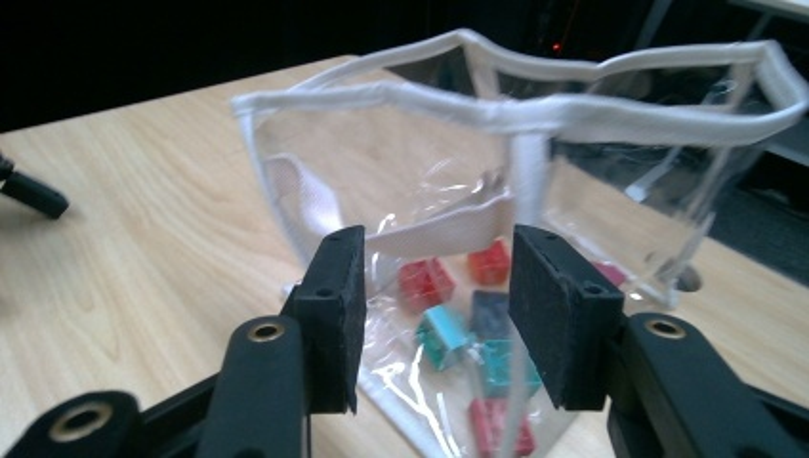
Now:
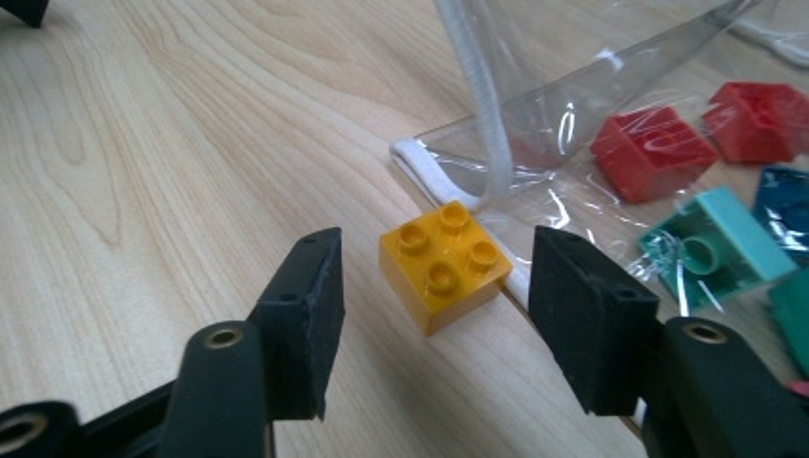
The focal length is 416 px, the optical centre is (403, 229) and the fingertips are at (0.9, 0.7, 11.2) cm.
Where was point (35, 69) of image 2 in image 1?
[56, 249]
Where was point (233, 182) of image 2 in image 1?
[187, 315]
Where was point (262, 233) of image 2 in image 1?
[204, 344]
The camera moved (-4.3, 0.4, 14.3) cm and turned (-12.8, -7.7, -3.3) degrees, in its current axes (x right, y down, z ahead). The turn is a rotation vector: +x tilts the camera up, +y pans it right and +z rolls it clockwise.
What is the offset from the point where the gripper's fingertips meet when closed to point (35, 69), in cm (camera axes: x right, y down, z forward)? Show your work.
Same point in image 1: (56, 249)
Lens distortion: small
Corrected for the turn = (56, 249) rotated by (12.8, 7.7, 3.3) degrees = (139, 141)
Shift in x = 139 − 35 = 104 px
Pixels from centre = 139 − 403 = -264 px
Depth = (focal length × move right − pixels from centre × move ahead) ÷ shift = (416 × (-4.3) − (-264) × 14.3) ÷ 104 = (-1788.8 − (-3775.2)) ÷ 104 = 1986.4 ÷ 104 = 19.1 cm
Right of the camera ≈ -17.1 cm
Down from the camera ≈ -7.4 cm
Offset = (right, down, depth) − fingertips = (-17.1, -7.4, 19.1) − (0.9, 0.7, 11.2) = (-18.0, -8.1, 7.9) cm
Is that point where the fingertips would close? no
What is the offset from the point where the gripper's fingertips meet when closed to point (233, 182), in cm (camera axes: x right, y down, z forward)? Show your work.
Same point in image 1: (187, 315)
Lens distortion: small
Corrected for the turn = (187, 315) rotated by (12.8, 7.7, 3.3) degrees = (255, 209)
Shift in y = 209 − 182 = 27 px
Pixels from centre = 209 − 229 = -20 px
Depth = (focal length × move down − pixels from centre × move ahead) ÷ shift = (416 × 0.4 − (-20) × 14.3) ÷ 27 = (166.4 − (-286)) ÷ 27 = 452.4 ÷ 27 = 16.8 cm
Right of the camera = (x − centre x) × depth ÷ focal length = (233 − 403) × 16.8 ÷ 416 = -6.9 cm
Down from the camera = (y − centre y) × depth ÷ focal length = (182 − 229) × 16.8 ÷ 416 = -1.9 cm
Offset = (right, down, depth) − fingertips = (-6.9, -1.9, 16.8) − (0.9, 0.7, 11.2) = (-7.8, -2.6, 5.6) cm
Is that point where the fingertips would close? no
